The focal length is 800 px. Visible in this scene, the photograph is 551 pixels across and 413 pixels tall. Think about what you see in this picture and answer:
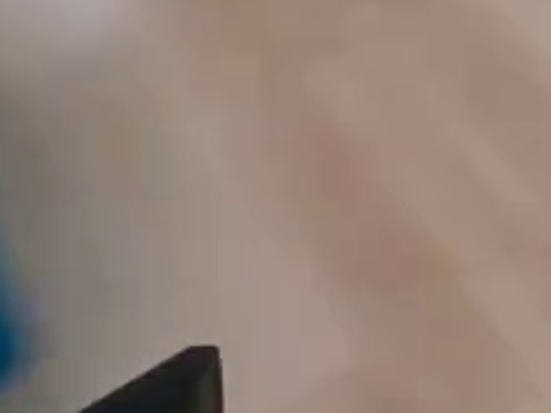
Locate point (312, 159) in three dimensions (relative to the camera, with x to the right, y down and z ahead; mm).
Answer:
(18, -21, 366)

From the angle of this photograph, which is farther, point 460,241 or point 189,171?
point 189,171

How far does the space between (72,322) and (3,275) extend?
0.040 meters

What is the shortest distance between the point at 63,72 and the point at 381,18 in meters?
0.163

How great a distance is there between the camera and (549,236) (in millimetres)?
325

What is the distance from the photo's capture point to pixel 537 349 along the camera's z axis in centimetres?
29.7

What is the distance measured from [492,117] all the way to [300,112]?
0.299 feet

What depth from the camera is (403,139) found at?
365 mm

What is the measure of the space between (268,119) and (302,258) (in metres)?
0.080

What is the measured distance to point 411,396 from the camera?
294 millimetres

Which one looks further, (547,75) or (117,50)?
(117,50)

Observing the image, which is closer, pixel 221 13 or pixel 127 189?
pixel 127 189

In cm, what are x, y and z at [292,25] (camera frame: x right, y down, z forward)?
(1.1, -9.3, 41.8)

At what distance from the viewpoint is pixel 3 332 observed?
289 millimetres

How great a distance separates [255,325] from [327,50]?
0.155 metres

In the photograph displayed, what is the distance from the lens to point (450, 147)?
360 millimetres

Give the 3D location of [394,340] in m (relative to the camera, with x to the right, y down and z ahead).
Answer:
(0.047, 0.053, 0.308)

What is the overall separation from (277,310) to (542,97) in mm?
163

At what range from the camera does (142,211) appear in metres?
0.362

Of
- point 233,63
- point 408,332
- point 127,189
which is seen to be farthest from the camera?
point 233,63

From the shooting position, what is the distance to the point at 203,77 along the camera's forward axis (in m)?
0.404

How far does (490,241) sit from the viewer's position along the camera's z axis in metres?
0.328

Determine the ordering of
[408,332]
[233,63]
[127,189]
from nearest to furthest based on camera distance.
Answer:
[408,332], [127,189], [233,63]
